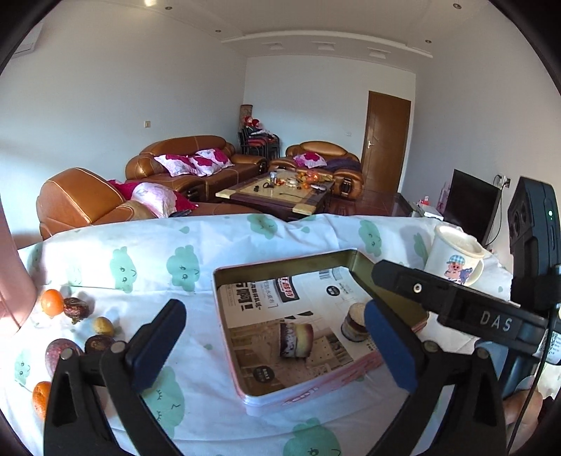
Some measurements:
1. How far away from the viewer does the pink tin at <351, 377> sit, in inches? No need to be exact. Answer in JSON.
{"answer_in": 6}
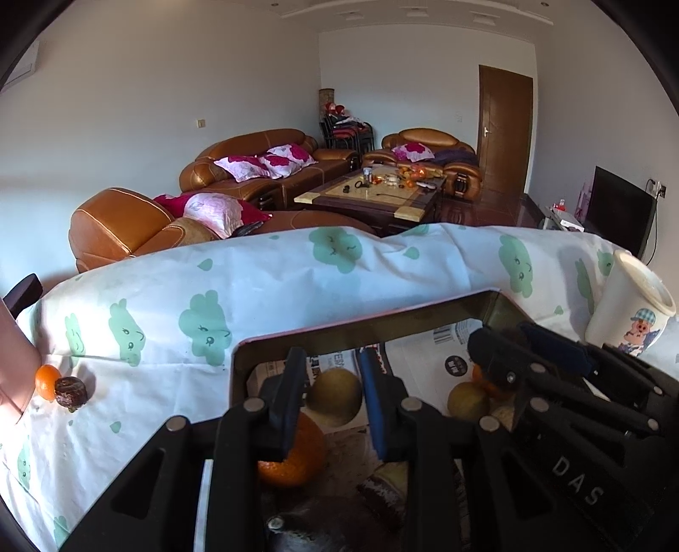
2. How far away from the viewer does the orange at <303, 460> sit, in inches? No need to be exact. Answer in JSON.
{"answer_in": 4}
